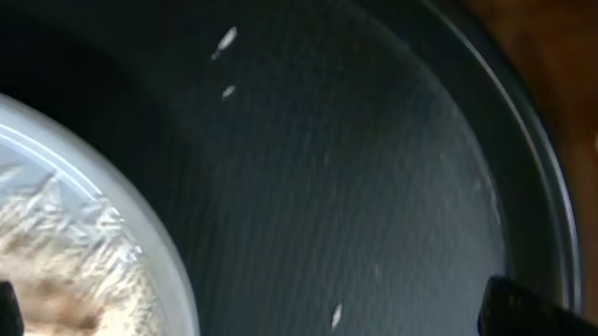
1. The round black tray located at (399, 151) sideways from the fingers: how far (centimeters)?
Right: 5.4 centimeters.
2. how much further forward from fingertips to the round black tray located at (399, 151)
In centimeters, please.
Approximately 8.3 centimeters.
